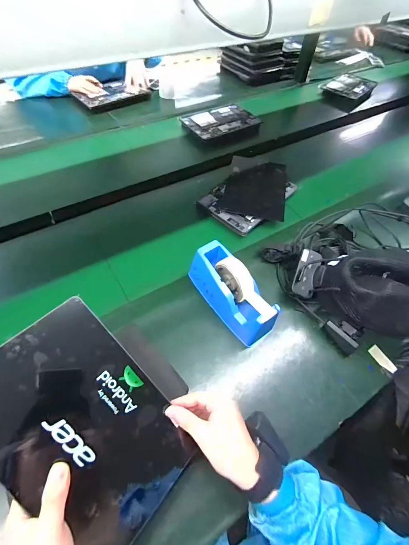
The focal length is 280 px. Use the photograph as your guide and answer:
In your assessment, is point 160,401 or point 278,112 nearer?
point 160,401

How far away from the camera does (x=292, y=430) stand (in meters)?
0.452

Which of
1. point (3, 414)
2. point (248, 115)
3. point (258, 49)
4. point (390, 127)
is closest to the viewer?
point (3, 414)

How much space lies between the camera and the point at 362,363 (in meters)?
0.532

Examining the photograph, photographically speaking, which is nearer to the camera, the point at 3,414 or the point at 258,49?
the point at 3,414

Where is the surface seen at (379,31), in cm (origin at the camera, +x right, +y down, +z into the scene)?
(100.9, -138.6, 158.2)

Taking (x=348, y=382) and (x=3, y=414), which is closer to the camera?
(x=3, y=414)

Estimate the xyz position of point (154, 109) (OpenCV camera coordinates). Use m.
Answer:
(-0.188, -0.616, 1.039)

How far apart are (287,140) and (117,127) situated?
23.13 inches

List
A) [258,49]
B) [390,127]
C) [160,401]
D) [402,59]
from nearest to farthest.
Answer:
[160,401] < [258,49] < [402,59] < [390,127]

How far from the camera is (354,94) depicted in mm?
1191

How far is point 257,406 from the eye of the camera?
473 mm

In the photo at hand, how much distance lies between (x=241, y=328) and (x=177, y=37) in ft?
1.438

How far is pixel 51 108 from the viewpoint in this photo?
106.1 cm

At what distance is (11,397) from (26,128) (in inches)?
42.04

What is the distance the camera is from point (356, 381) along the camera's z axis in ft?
1.704

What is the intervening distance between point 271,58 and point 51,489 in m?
1.541

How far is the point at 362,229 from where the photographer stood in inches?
29.69

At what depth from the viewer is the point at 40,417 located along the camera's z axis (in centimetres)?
29.7

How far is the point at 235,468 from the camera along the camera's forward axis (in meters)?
0.324

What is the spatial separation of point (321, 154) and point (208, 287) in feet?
4.530

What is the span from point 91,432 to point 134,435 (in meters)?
0.050

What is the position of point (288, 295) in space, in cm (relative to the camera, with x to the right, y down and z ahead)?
(18.7, 5.1, 61.2)
